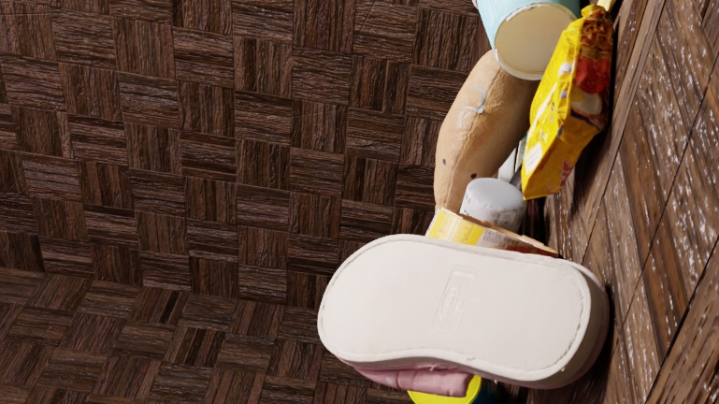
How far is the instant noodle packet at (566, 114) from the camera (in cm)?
65.1
